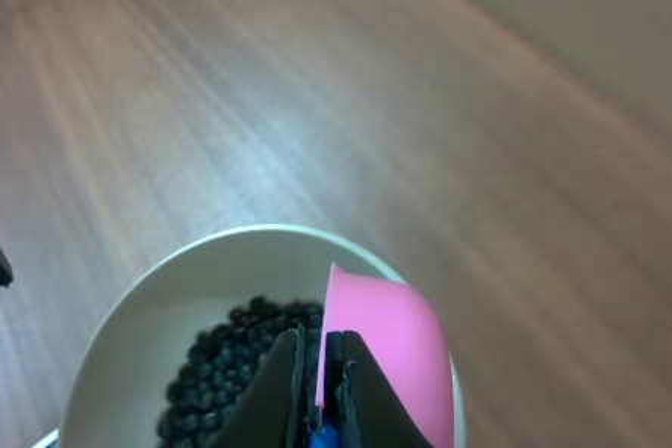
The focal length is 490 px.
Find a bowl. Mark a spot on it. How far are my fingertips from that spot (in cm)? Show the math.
Where the fingertips would meet: pixel (320, 354), depth ≈ 9.5 cm
Bowl: pixel (264, 259), depth ≈ 26.0 cm
Forward = object depth - fingertip depth = 26.0 - 9.5 = 16.5 cm
Right of the fingertips ≈ -3.0 cm
Down from the fingertips ≈ 1.0 cm
Straight-line distance = √(forward² + right² + down²) = √(16.5² + (-3.0)² + 1.0²) = 16.8 cm
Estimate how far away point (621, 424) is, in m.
0.270
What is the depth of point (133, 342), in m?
0.243
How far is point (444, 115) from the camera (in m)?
0.391
